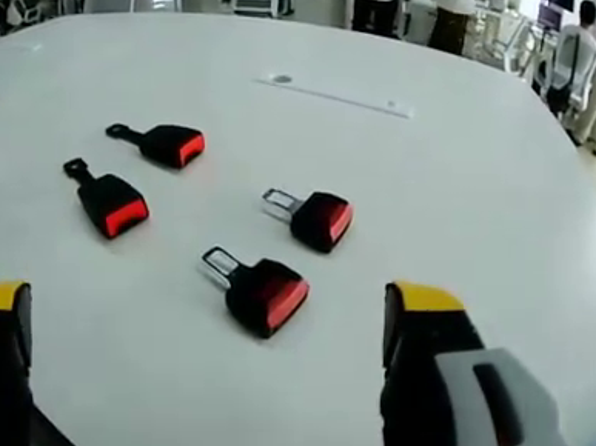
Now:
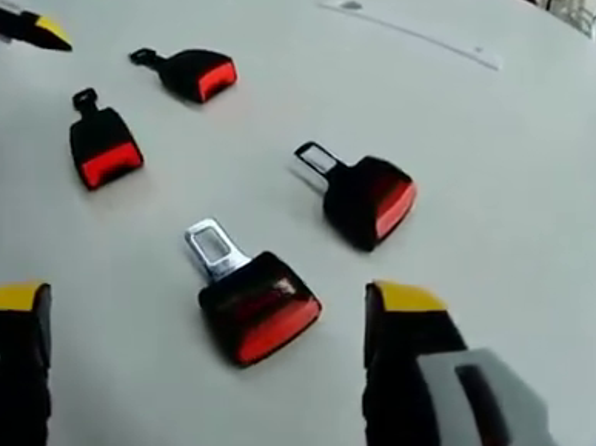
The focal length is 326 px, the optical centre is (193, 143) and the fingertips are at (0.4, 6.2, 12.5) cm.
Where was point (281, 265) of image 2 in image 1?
[278, 265]
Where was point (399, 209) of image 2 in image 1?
[343, 223]
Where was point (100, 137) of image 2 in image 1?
[112, 197]
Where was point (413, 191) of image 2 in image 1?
[350, 210]
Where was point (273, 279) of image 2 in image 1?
[275, 271]
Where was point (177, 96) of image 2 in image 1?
[158, 163]
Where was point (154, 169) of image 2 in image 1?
[155, 219]
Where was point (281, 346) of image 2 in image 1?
[288, 317]
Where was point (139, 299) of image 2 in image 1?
[174, 308]
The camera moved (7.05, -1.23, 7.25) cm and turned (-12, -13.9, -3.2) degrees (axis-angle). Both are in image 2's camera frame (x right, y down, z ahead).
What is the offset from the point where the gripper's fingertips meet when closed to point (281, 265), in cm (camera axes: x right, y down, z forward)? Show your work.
Match in image 1: (278, 265)
Lens distortion: small
Without the rotation = (278, 265) rotated by (12, 13.9, 3.2) degrees = (357, 206)
Parallax in x = 357 - 281 = 76 px
Pixels from centre = 357 - 193 = 164 px
Depth = (focal length · move right - pixels from centre · move ahead) / parallax = (326 · 7.05 - 164 · 7.25) / 76 = (2298.3 - 1189) / 76 = 1109.3 / 76 = 14.6 cm
Right of the camera ≈ 4.2 cm
Down from the camera ≈ 5.9 cm
Offset = (right, down, depth) - fingertips = (4.2, 5.9, 14.6) - (0.4, 6.2, 12.5) = (3.8, -0.3, 2.1) cm
Between the fingers? no
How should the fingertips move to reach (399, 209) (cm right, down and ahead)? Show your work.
Match in image 1: (343, 223)
Lens distortion: too large to triangulate
Depth by eye ≈ 16.1 cm
Right of the camera ≈ 12.1 cm
Down from the camera ≈ 3.9 cm
Offset = (right, down, depth) - fingertips = (12.1, 3.9, 16.1) - (0.4, 6.2, 12.5) = (11.7, -2.3, 3.6) cm
Between the fingers? no
